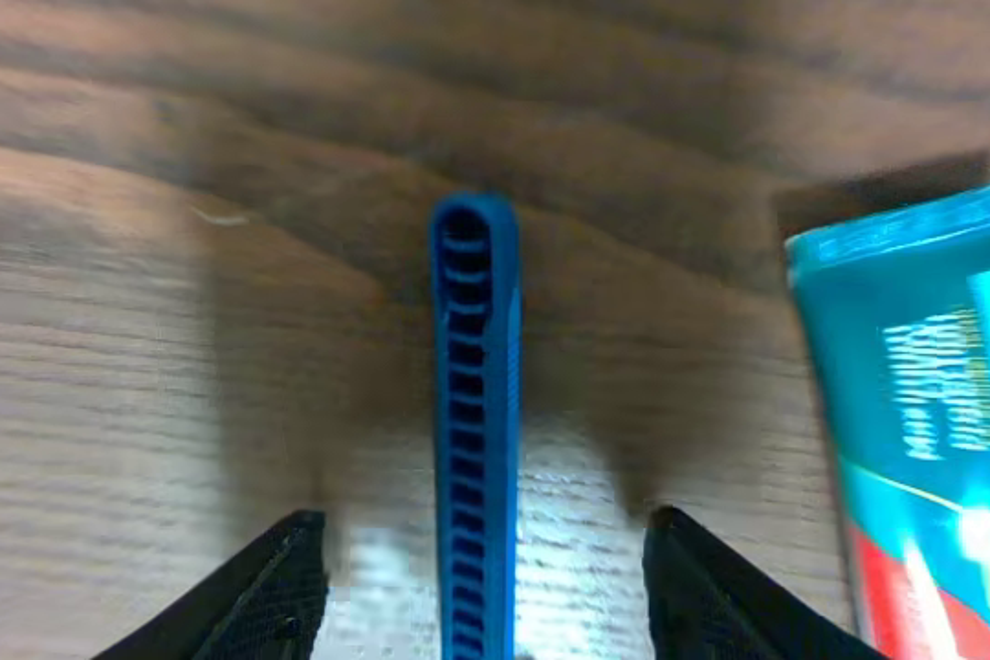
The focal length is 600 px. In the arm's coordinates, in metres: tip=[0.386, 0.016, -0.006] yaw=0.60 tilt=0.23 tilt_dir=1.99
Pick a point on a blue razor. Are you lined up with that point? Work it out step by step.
Blue razor: at (475, 404)
Spot straight below the gripper: (465, 541)
Gap right in the image ≈ 0.001 m
Gap up in the image ≈ 0.022 m
Image right, in the arm's axes = (cos(yaw), sin(yaw)) = (cos(0.60), sin(0.60)) = (0.825, 0.565)
Image up, in the arm's axes = (-sin(yaw), cos(yaw)) = (-0.565, 0.825)
Move = gap right × image right + gap up × image up = 0.001 × (0.825, 0.565) + 0.022 × (-0.565, 0.825) = (-0.012, 0.019) m
Target = tip + move = (0.386, 0.016) + (-0.012, 0.019) = (0.374, 0.035) m
Distance to move = √((-0.012)² + 0.019²) = 0.022 m
Lined up (within 0.02 m)? 0.022 ≥ 0.02, so no
